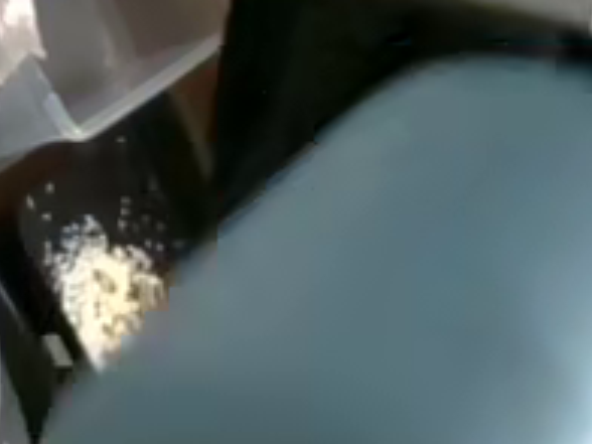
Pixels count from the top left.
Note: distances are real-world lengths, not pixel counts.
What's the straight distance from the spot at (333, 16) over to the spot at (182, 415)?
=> Approx. 12.7 centimeters
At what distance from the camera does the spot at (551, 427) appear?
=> Approx. 9.8 centimeters
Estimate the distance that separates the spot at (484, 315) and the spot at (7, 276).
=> Approx. 51.9 centimeters
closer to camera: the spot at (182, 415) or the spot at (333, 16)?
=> The spot at (182, 415)
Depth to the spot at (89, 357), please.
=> Approx. 63.2 centimeters
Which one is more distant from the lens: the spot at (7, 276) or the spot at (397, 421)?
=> The spot at (7, 276)
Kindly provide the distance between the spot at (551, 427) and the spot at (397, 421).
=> Approx. 1.8 centimeters
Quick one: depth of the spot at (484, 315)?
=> Approx. 10.2 centimeters
